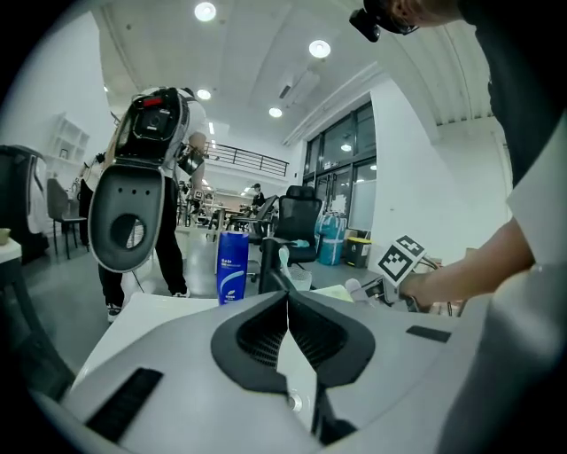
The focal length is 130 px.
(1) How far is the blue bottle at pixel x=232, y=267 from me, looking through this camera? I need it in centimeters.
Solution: Around 24.1 centimeters.
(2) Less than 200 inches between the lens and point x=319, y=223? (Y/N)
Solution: Y.
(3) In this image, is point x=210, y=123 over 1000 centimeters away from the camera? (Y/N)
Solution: N.
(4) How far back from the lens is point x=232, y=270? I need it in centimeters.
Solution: Around 24.1 centimeters.
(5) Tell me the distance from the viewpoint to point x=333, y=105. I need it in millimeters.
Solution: Around 3290 millimeters.
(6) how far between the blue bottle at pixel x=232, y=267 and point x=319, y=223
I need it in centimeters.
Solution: Around 236.2 centimeters.
